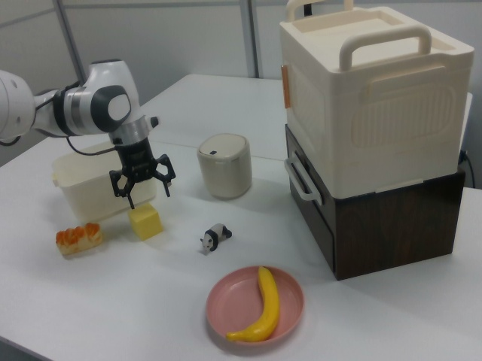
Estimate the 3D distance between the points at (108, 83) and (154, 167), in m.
0.24
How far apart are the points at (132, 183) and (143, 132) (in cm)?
13.1
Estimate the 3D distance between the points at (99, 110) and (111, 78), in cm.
9.0
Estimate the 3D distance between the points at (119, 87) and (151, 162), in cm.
20.6
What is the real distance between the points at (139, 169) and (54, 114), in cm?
23.6
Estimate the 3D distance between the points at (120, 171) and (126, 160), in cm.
4.4
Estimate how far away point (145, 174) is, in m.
1.08
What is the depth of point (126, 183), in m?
1.09
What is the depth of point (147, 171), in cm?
107.0
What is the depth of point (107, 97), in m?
0.89
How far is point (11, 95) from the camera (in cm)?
67.1
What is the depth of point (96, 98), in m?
0.88
